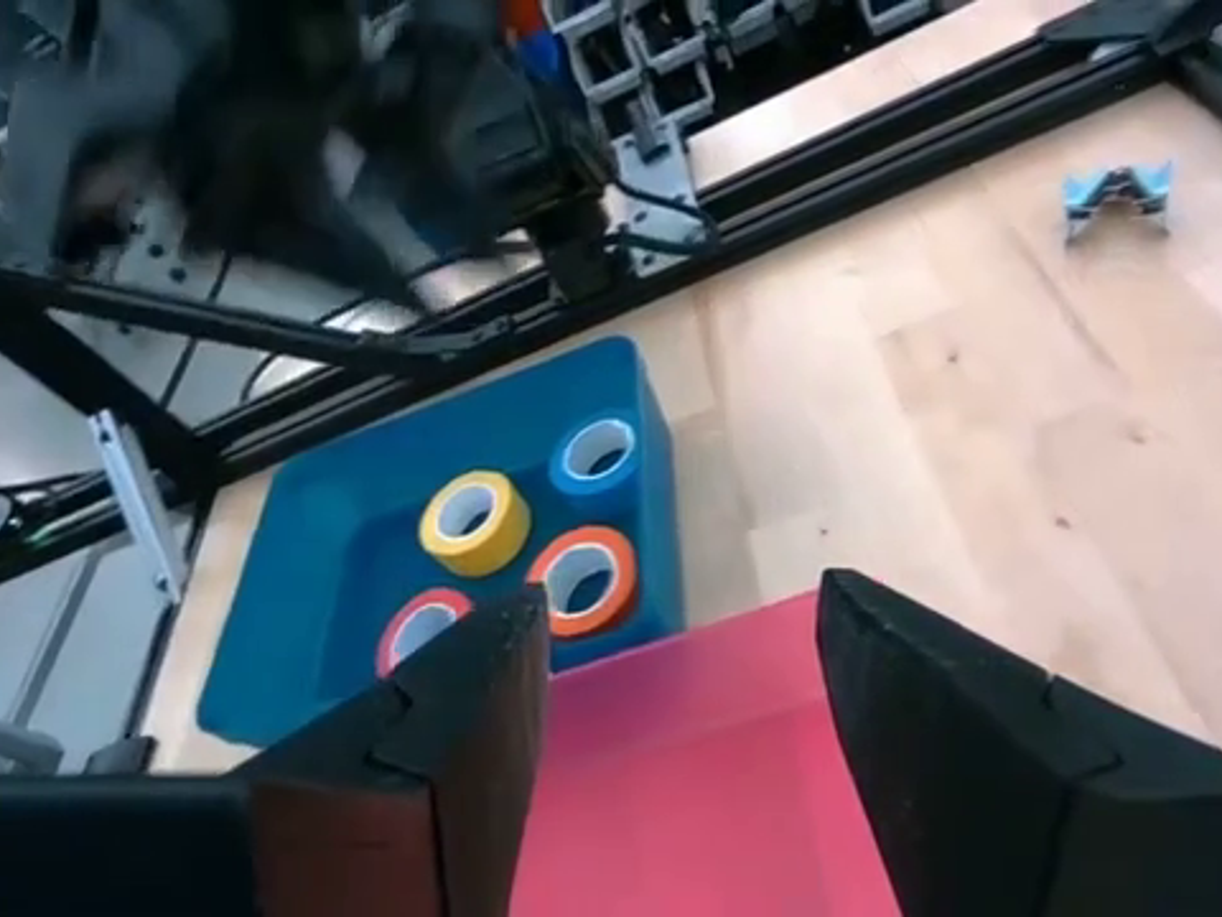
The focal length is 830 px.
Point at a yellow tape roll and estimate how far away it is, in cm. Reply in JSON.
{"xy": [477, 518], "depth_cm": 49.2}
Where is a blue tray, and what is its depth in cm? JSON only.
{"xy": [334, 571], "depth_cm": 53.3}
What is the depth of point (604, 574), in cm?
42.6
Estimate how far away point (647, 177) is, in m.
0.613
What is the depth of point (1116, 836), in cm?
5.3
